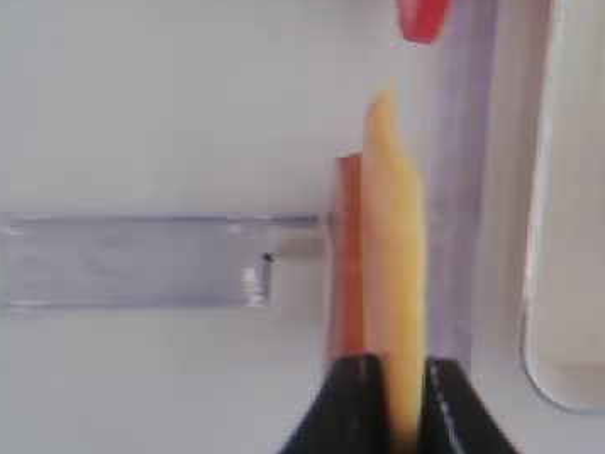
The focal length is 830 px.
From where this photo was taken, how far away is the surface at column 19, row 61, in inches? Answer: 11.4 in.
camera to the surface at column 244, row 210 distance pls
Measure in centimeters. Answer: 30.2 cm.
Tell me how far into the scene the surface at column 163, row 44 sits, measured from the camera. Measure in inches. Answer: 11.4 in.
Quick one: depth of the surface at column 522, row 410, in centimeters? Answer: 32.4 cm.
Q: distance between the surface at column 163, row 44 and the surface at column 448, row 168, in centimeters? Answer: 10.9 cm.
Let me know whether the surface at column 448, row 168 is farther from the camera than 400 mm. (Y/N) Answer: N.
